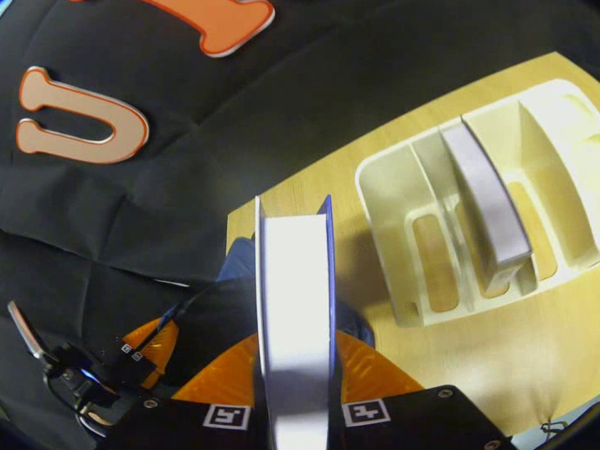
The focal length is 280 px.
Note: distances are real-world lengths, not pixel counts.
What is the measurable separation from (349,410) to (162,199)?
0.68m

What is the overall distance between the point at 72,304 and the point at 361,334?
88.0cm

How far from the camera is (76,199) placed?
0.51 m

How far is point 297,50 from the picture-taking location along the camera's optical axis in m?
0.32

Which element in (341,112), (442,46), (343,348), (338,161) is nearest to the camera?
(343,348)

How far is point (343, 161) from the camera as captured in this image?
62.1cm

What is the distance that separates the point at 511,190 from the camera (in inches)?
13.37

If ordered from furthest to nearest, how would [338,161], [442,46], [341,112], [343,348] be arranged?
1. [338,161]
2. [341,112]
3. [442,46]
4. [343,348]

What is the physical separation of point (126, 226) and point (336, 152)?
2.081ft

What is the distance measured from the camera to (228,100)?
39.4cm

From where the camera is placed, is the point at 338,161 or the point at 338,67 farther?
the point at 338,161

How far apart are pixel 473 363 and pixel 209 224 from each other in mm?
770

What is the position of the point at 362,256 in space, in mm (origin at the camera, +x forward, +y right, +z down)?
(523, 125, 72)

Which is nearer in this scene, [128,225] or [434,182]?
[434,182]

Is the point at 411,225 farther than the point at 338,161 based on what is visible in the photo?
No

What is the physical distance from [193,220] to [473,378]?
80.3cm

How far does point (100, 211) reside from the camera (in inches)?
22.92

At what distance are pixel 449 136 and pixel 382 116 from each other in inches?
12.41

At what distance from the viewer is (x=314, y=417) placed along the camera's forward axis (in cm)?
9.8

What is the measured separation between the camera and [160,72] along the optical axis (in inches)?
11.61

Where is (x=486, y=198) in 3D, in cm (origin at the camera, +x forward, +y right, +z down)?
(20.0, 17.0, -2.7)

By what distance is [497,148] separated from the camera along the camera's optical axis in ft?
0.98

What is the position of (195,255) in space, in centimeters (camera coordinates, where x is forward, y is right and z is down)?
(90.7, -37.4, 12.5)
